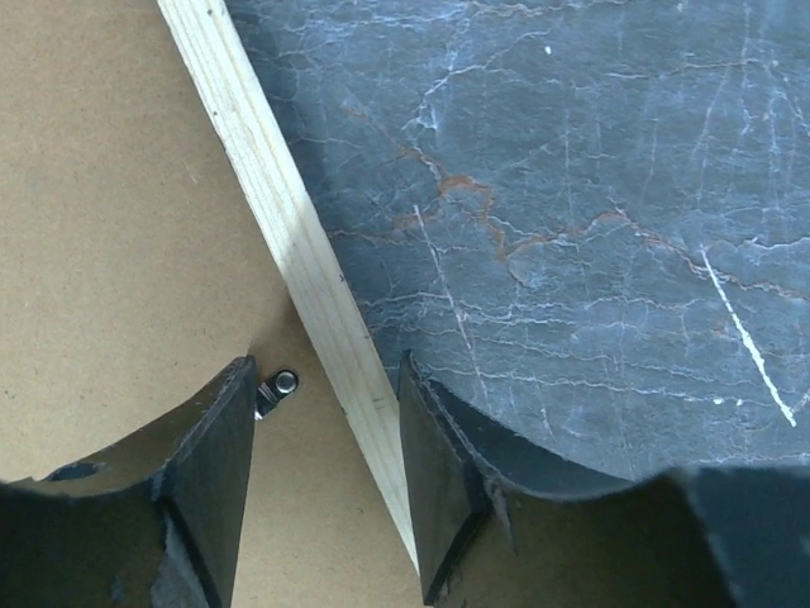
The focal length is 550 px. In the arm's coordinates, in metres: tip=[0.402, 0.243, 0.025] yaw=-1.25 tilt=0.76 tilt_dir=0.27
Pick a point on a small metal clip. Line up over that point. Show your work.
Small metal clip: pixel (280, 385)
Going straight down, the gripper lands at: (325, 365)
Gap right in the picture ≈ -0.013 m
Gap up in the picture ≈ -0.008 m
Picture right, in the arm's axes = (cos(yaw), sin(yaw)) = (cos(-1.25), sin(-1.25)) = (0.315, -0.949)
Picture up, in the arm's axes = (-sin(yaw), cos(yaw)) = (0.949, 0.315)
Move = gap right × picture right + gap up × picture up = -0.013 × (0.315, -0.949) + (-0.008) × (0.949, 0.315) = (-0.012, 0.010) m
Target = tip + move = (0.402, 0.243) + (-0.012, 0.010) = (0.390, 0.253) m
Distance to move = √((-0.012)² + 0.010²) = 0.016 m
Lined up before the move (within 0.02 m)? 0.016 < 0.02, so yes
